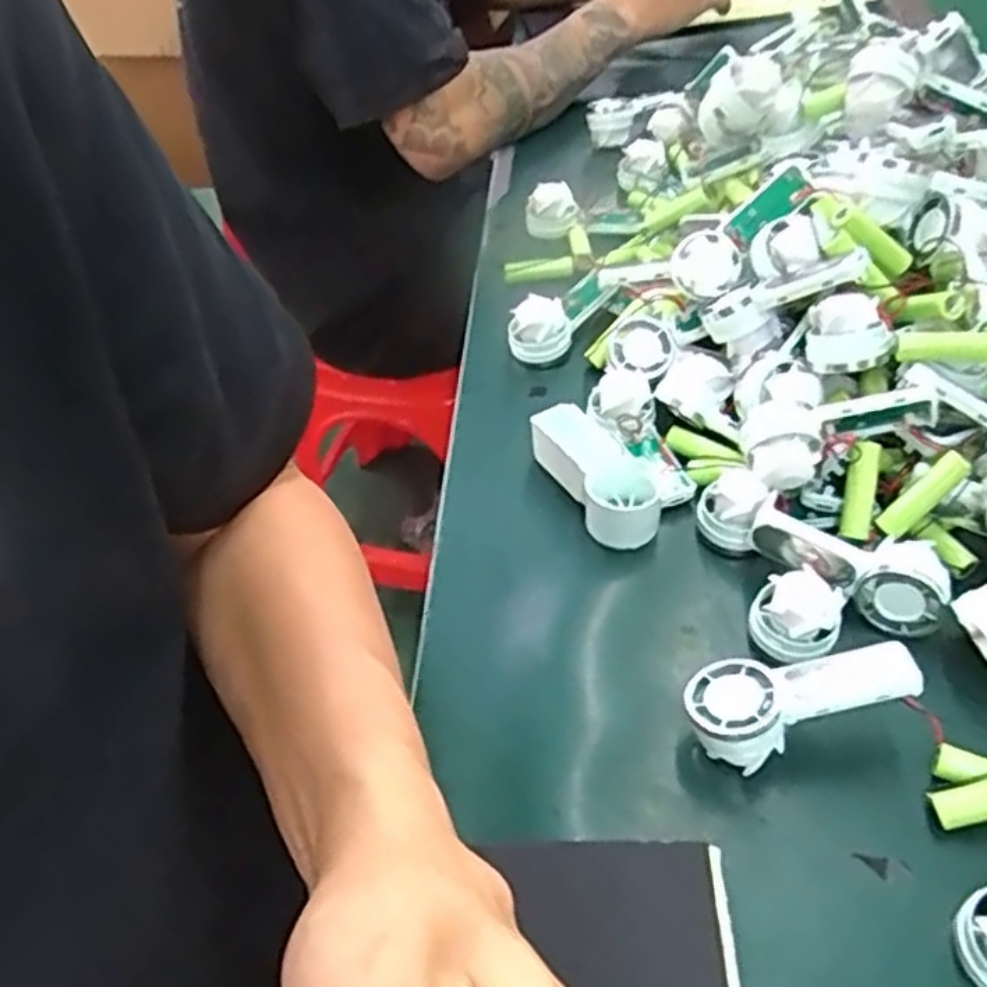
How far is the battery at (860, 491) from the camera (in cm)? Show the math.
Endpoints: (867, 440), (853, 542)
True span: about 5.2 cm
Apparent span = sqrt((867 - 853)^2 + (542 - 440)^2) = 103 px
Focal length: about 890 px
Depth = focal length * true span / apparent span = 890 * 5.2 / 103 = 44.9 cm
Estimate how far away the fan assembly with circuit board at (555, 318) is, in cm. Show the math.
Endpoints: (604, 270), (526, 365)
True span: about 8.3 cm
Apparent span = sqrt((604 - 526)^2 + (365 - 270)^2) = 123 px
Depth = focal length * true span / apparent span = 890 * 8.3 / 123 = 60.1 cm
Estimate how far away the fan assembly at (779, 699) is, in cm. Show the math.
Endpoints: (697, 738), (901, 643)
True span: about 9.6 cm
Apparent span = sqrt((901 - 697)^2 + (738 - 643)^2) = 225 px
Depth = focal length * true span / apparent span = 890 * 9.6 / 225 = 38.0 cm
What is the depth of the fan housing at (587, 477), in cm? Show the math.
Endpoints: (550, 408), (648, 543)
True span: about 9.3 cm
Apparent span = sqrt((648 - 550)^2 + (543 - 408)^2) = 167 px
Depth = focal length * true span / apparent span = 890 * 9.3 / 167 = 49.6 cm
